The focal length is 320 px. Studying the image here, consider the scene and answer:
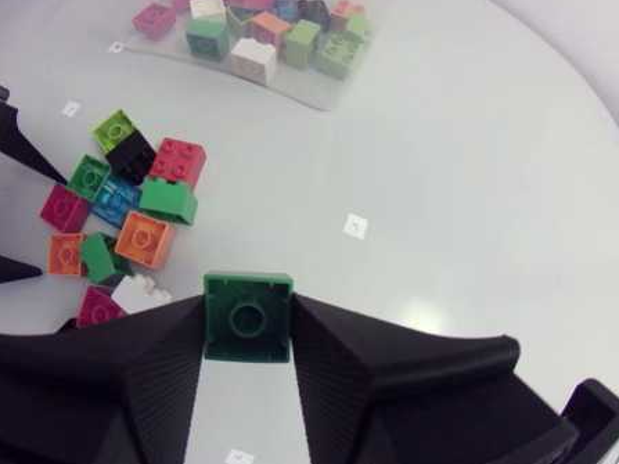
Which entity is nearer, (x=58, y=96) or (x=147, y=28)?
(x=147, y=28)

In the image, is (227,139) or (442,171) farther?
(442,171)

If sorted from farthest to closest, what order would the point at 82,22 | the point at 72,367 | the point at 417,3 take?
the point at 417,3, the point at 82,22, the point at 72,367

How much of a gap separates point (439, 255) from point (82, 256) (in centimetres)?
26.3

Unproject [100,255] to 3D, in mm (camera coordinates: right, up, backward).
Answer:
(-134, -17, -172)

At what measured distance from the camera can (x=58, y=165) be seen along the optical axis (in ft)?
0.683

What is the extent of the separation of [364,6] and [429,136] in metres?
0.145

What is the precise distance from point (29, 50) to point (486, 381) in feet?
1.614

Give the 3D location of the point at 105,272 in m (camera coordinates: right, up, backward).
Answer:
(-0.129, -0.027, -0.171)

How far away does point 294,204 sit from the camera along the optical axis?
0.229 metres

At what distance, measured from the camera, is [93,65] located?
0.232 metres

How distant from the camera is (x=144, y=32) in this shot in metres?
0.207

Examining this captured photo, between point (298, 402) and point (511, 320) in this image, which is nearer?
point (298, 402)

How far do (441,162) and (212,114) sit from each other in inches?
7.80

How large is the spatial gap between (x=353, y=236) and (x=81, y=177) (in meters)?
0.214

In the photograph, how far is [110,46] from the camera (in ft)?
0.785

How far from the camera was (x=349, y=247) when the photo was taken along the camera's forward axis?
0.747ft

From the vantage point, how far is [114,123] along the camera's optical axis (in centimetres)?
20.6

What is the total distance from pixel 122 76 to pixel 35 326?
0.799 ft

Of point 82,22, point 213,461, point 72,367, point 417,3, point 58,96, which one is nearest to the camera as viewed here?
point 72,367

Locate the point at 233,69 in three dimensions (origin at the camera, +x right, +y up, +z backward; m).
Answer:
(-0.060, 0.136, -0.234)

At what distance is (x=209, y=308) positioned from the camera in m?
0.100

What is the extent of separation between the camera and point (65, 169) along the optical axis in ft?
0.684
